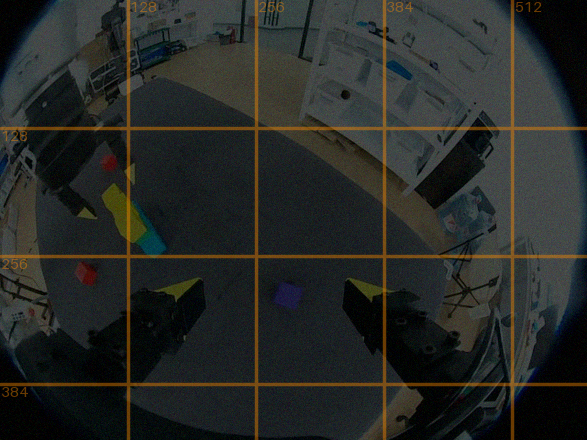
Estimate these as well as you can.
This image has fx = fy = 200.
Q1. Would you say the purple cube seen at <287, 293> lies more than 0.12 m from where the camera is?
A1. yes

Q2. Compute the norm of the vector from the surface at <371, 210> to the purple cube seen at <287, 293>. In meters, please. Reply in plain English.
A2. In the real scene, the surface at <371, 210> and the purple cube seen at <287, 293> are separated by 0.231 m, point to point.

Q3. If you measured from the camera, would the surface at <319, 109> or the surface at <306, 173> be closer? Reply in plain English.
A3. Of the surface at <319, 109> and the surface at <306, 173>, the lower depth value goes to the surface at <306, 173>.

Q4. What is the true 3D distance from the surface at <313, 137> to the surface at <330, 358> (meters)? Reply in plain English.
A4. Between the surface at <313, 137> and the surface at <330, 358>, the distance is 1.537 m.

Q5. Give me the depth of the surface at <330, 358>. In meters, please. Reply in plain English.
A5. The depth of the surface at <330, 358> is 0.222 m.

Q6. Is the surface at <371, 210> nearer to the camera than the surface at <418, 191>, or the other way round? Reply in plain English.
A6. Between the surface at <418, 191> and the surface at <371, 210>, the one closer to the camera is the surface at <371, 210>.

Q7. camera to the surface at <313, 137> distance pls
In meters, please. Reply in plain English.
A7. Along the camera's viewing axis, the surface at <313, 137> is 1.495 m out.

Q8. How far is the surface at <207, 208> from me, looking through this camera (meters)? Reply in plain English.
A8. The surface at <207, 208> is at a depth of 0.309 m.

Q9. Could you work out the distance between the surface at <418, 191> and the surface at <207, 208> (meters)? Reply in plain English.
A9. The distance of the surface at <418, 191> from the surface at <207, 208> is about 1.693 m.

